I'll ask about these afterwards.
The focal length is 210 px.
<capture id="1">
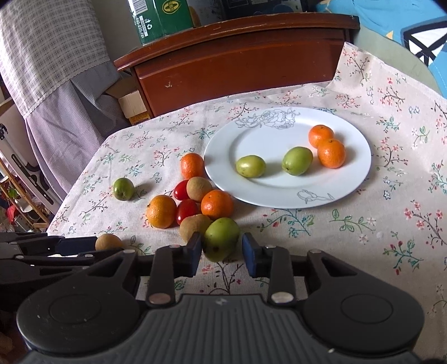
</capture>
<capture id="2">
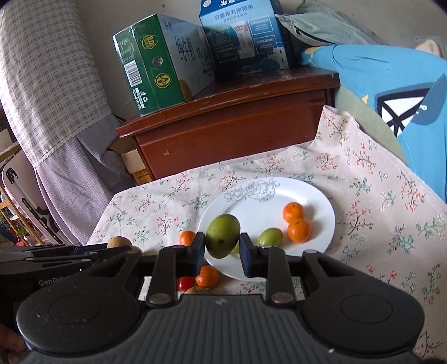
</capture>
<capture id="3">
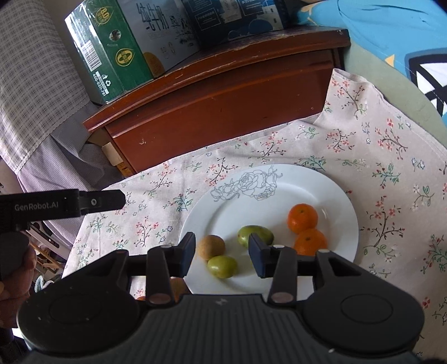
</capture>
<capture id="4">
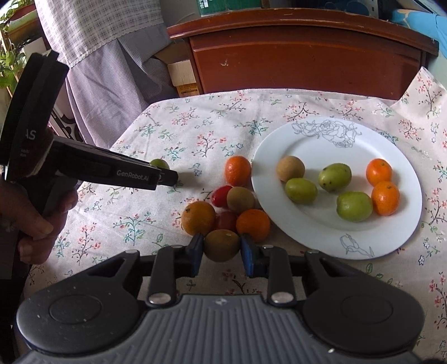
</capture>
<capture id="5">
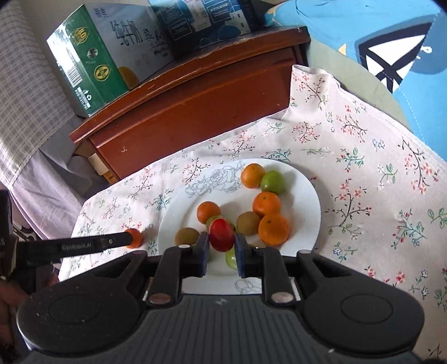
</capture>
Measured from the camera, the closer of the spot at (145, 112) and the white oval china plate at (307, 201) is the white oval china plate at (307, 201).
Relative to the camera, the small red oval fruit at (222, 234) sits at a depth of 5.4 inches.
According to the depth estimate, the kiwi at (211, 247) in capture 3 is 8.5 inches from the camera.
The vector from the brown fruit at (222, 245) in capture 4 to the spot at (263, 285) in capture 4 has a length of 2.4 inches.
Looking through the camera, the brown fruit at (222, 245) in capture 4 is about 5.0 inches away.
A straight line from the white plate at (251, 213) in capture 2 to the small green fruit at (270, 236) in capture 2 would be 3.3 inches long.
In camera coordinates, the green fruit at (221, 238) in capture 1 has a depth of 5.5 inches.
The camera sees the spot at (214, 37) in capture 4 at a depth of 11.9 inches.
